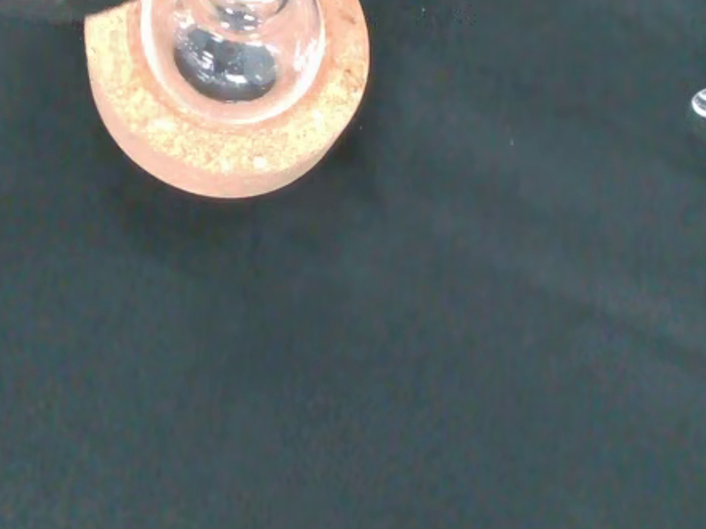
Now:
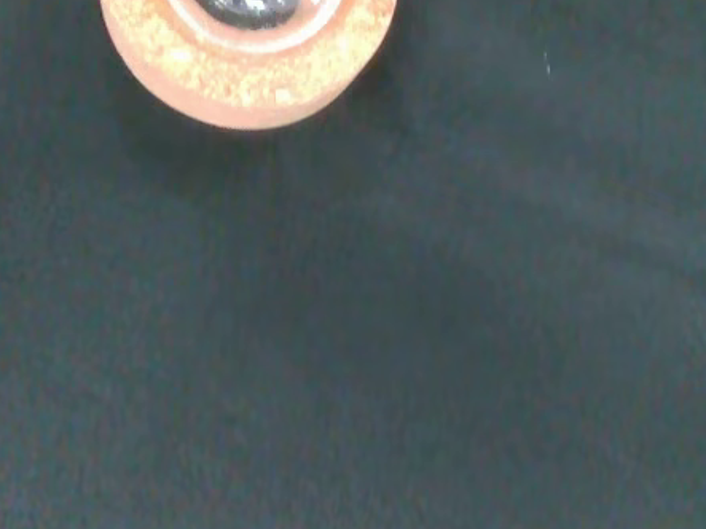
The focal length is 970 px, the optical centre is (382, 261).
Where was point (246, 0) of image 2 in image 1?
[227, 75]
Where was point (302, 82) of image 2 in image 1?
[278, 150]
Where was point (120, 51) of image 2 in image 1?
[106, 122]
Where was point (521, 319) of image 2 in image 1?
[491, 381]
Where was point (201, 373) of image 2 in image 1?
[178, 434]
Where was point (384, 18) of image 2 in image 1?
[356, 93]
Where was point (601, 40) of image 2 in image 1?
[562, 117]
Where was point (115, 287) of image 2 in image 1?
[95, 349]
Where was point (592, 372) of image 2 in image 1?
[560, 433]
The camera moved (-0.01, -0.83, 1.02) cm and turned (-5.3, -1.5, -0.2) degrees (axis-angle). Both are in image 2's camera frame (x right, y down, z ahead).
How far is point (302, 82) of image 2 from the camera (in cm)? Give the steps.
Same point in image 1: (278, 150)
Lens distortion: small
With the camera's turn undone = (278, 150) rotated by (5.3, 1.5, 0.2) degrees = (303, 58)
Parallax in y = 58 − 82 = -24 px
Pixels from centre = 58 − 261 = -203 px
Depth = (focal length × move down − pixels from centre × move ahead) / parallax = (970 × (-0.83) − (-203) × 1.02) / (-24) = (-805.1 − (-207.06)) / (-24) = -598.04 / (-24) = 24.9 cm
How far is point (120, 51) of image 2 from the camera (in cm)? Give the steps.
Same point in image 1: (106, 122)
Lens distortion: small
With the camera's turn undone = (106, 122) rotated by (5.3, 1.5, 0.2) degrees = (129, 29)
Parallax in y = 29 − 51 = -22 px
Pixels from centre = 29 − 261 = -232 px
Depth = (focal length × move down − pixels from centre × move ahead) / parallax = (970 × (-0.83) − (-232) × 1.02) / (-22) = (-805.1 − (-236.64)) / (-22) = -568.46 / (-22) = 25.8 cm
